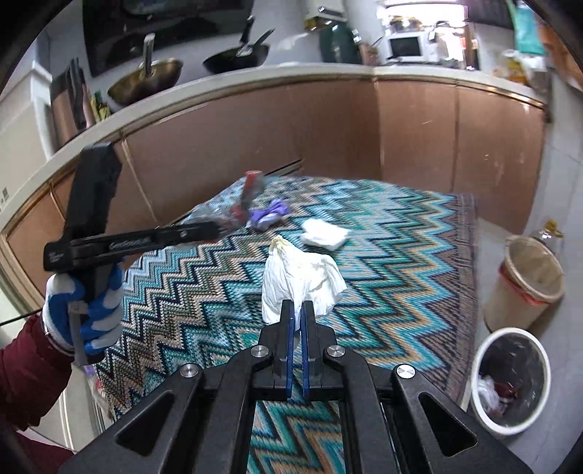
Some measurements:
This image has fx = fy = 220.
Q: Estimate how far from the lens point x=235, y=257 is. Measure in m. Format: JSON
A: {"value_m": 0.345}
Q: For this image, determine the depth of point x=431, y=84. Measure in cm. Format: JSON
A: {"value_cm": 68.1}
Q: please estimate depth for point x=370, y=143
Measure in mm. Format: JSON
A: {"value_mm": 1056}
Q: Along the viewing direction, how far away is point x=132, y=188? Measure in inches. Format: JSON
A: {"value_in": 18.7}
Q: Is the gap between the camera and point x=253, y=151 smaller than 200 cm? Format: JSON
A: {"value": true}
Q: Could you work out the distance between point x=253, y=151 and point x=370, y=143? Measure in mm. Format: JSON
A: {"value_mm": 696}
